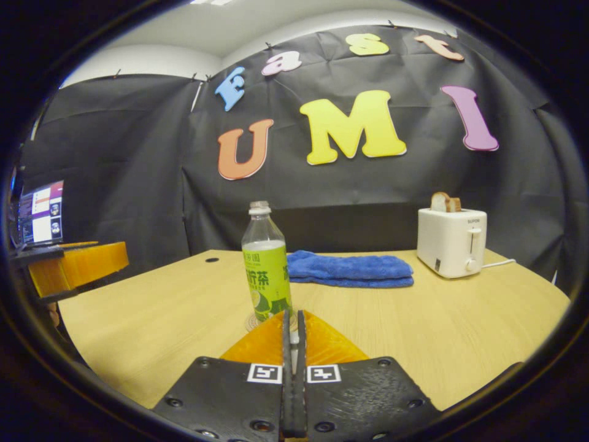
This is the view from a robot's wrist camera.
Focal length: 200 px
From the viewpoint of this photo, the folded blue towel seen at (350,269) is 42.4 cm away.
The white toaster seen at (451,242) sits 30.9 cm from the camera.
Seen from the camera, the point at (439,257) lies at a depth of 34.8 cm.
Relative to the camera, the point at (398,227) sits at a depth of 56.9 cm.
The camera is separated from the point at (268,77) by 78.3 cm.
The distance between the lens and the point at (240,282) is 46.5 cm.
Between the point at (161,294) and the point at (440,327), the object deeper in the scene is the point at (161,294).
